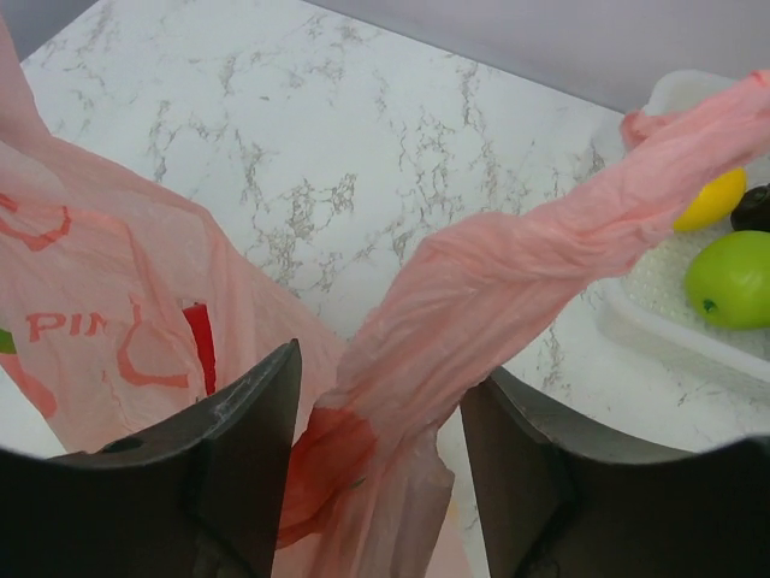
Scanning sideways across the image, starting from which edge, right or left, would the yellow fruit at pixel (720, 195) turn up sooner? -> right
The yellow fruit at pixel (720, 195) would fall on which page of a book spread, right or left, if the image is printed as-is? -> right
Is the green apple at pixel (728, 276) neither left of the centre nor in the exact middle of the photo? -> yes
